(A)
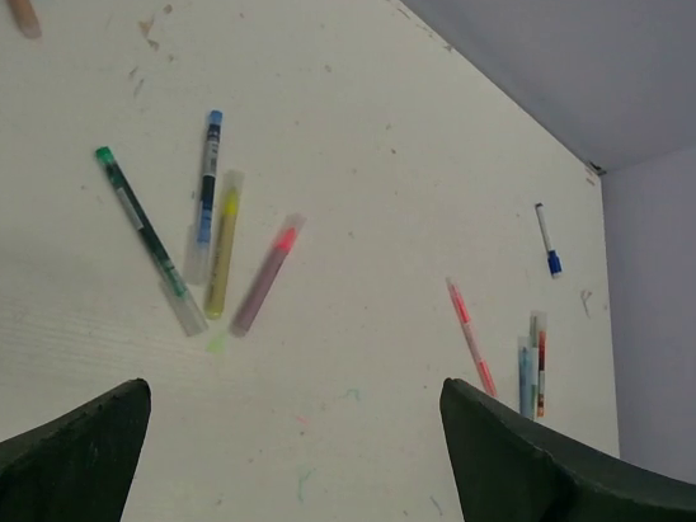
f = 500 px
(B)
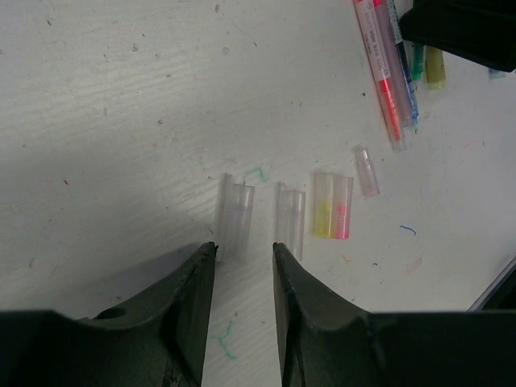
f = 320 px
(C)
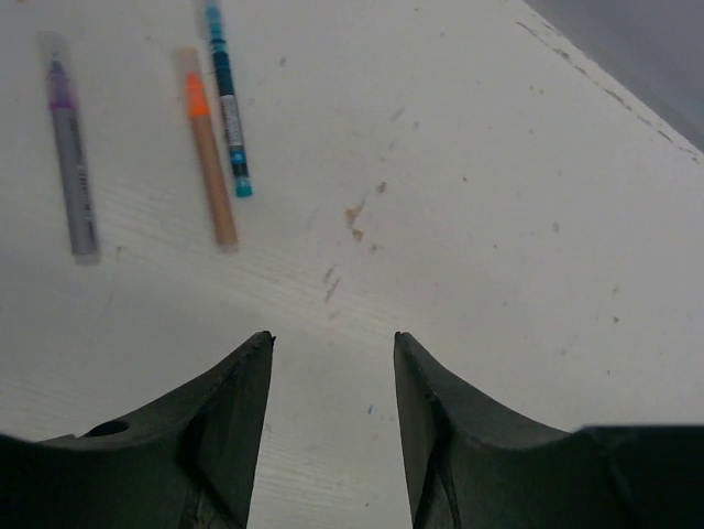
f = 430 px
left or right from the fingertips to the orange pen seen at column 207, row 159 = left
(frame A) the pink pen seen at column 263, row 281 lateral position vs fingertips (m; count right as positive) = -0.039
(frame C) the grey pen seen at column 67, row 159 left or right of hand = left
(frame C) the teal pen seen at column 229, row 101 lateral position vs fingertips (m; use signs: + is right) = -0.067
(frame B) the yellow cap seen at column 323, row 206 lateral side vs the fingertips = right
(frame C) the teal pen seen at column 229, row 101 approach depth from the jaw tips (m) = 0.161
